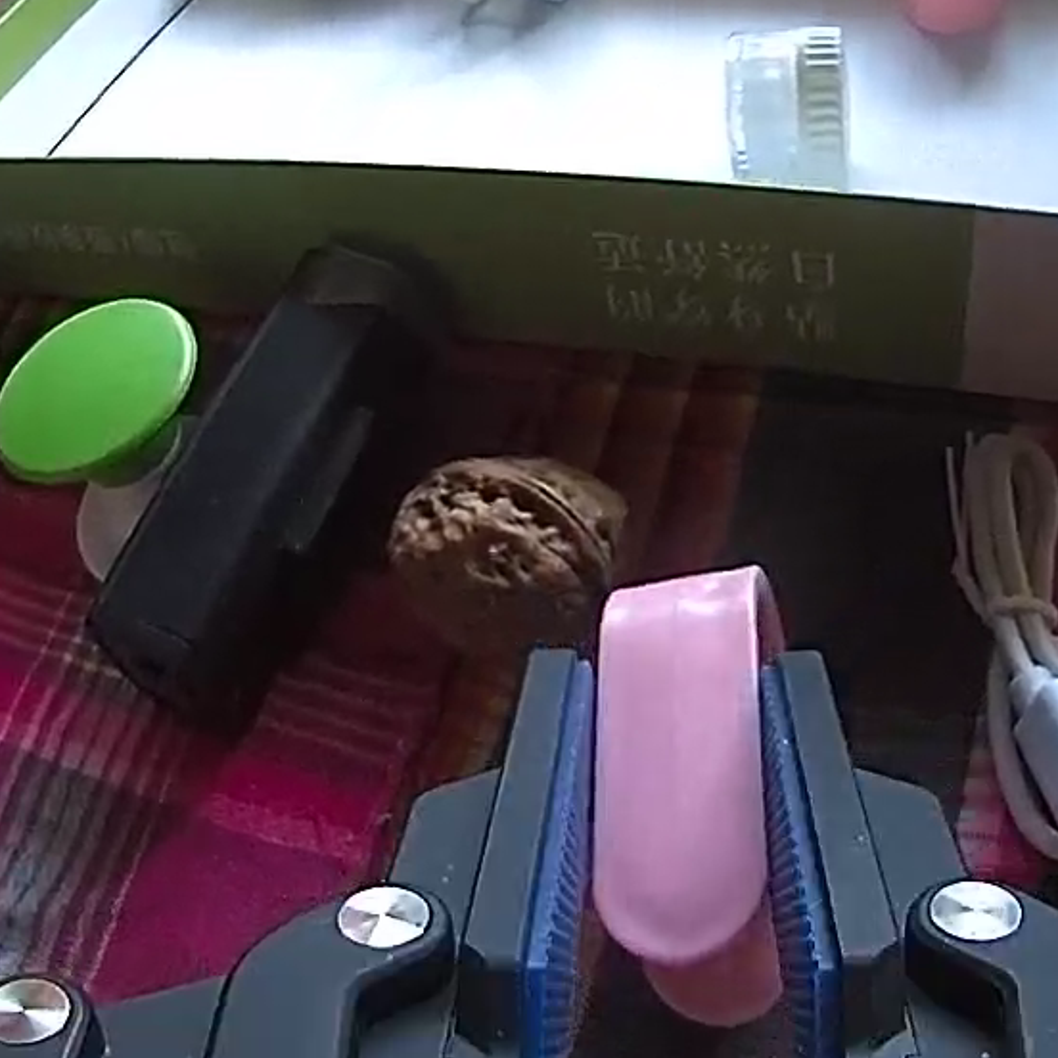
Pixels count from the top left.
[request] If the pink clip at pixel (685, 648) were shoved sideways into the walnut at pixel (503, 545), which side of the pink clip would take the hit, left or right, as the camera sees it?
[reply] left
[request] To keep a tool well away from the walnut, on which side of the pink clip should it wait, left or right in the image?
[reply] right
